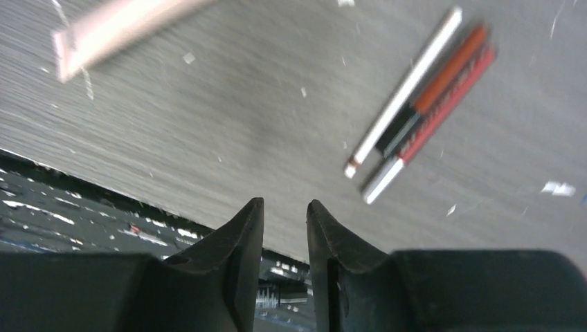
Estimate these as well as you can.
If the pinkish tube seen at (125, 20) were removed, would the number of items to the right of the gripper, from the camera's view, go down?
no
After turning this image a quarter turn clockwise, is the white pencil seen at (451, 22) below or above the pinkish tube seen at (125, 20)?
below
